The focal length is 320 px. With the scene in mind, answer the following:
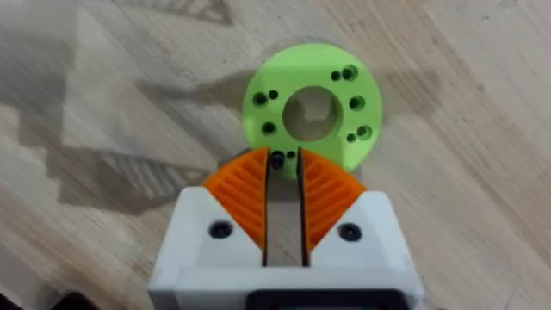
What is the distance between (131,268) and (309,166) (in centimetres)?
16.3

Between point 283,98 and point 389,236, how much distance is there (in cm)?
10.1

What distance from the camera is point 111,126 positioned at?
0.213 m

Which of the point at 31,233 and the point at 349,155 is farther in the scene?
the point at 31,233

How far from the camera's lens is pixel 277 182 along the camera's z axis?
0.226 meters

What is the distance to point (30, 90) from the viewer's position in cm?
20.7

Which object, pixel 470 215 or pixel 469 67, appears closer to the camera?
pixel 469 67

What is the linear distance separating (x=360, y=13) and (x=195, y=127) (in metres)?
0.133

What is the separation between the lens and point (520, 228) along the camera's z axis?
24.0cm

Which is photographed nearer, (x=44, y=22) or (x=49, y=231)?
(x=44, y=22)

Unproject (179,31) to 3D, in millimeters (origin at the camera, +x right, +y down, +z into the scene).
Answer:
(-64, -77, 203)

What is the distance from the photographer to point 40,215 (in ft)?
0.736

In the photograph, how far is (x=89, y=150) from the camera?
0.709 ft

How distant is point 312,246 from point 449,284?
0.179 metres

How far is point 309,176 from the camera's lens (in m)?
0.167

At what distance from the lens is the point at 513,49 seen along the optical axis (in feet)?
0.700

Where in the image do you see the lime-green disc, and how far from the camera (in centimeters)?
(311, 108), 21.5 centimeters

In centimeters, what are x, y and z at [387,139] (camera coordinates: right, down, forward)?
(7.7, -0.8, 22.2)
